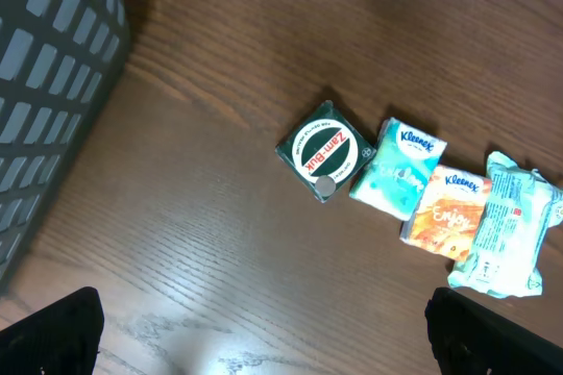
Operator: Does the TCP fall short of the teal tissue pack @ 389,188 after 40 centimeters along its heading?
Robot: no
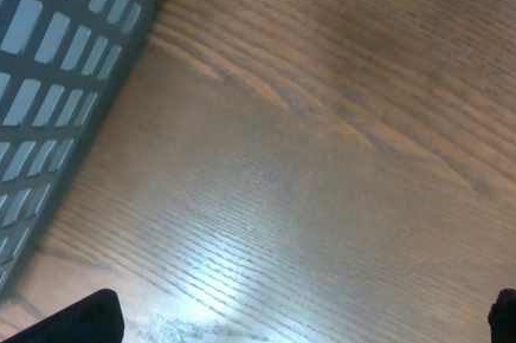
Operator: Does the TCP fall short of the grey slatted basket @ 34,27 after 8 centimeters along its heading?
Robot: yes
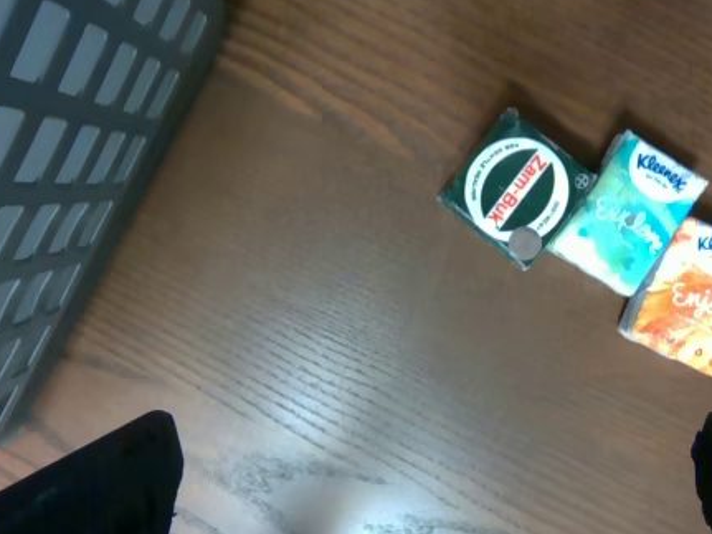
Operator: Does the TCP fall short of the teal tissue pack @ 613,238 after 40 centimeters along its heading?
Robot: no
